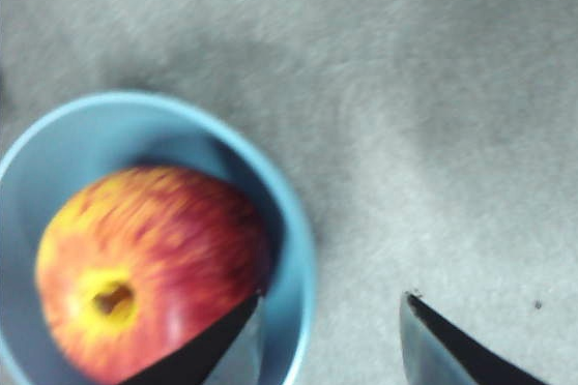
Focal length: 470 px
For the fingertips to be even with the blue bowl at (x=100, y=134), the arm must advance 0.05 meters.
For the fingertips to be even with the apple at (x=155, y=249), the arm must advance 0.01 meters.
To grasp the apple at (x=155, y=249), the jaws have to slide left.
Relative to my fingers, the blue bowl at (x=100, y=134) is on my left.
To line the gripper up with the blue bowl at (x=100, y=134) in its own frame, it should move 0.08 meters to the left and 0.04 meters up.
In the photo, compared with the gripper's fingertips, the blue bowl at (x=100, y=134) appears higher.
